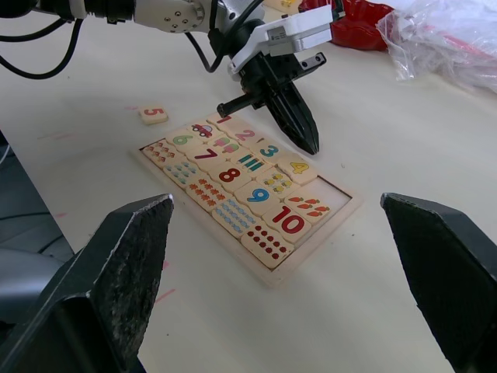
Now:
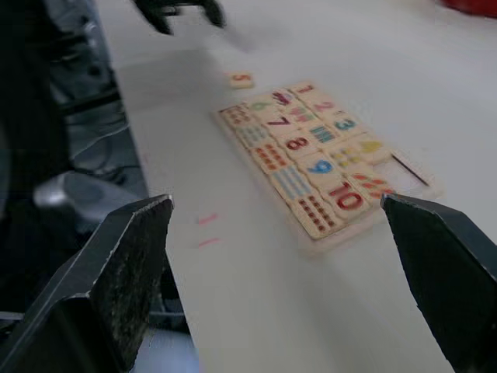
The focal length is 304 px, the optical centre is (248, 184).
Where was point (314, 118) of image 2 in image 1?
[239, 147]
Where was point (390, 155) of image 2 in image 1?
[316, 175]
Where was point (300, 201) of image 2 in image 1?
[248, 233]
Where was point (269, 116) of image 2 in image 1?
[194, 149]
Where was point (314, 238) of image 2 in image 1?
[271, 267]
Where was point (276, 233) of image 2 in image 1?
[232, 271]
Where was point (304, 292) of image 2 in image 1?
[276, 326]
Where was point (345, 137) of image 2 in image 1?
[272, 163]
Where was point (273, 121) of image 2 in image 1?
[200, 154]
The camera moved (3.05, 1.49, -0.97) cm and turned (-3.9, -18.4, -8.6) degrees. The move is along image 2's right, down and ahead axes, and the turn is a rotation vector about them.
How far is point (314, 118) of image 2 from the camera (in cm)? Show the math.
In image 1: (239, 147)
Lens distortion: small
With the camera's turn undone = (239, 147) rotated by (3.9, 18.4, 8.6) degrees = (347, 130)
Disparity in x = 347 - 314 = 33 px
Pixels from centre = 347 - 248 = 99 px
Depth = (focal length * move right - pixels from centre * move ahead) / disparity = (304 * 3.05 - 99 * (-0.97)) / 33 = (927.2 - (-96.03)) / 33 = 1023.23 / 33 = 31.0 cm
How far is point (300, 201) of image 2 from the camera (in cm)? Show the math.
In image 1: (248, 233)
Lens distortion: small
With the camera's turn undone = (248, 233) rotated by (3.9, 18.4, 8.6) degrees = (342, 221)
Disparity in x = 342 - 300 = 42 px
Pixels from centre = 342 - 248 = 94 px
Depth = (focal length * move right - pixels from centre * move ahead) / disparity = (304 * 3.05 - 94 * (-0.97)) / 42 = (927.2 - (-91.18)) / 42 = 1018.38 / 42 = 24.2 cm
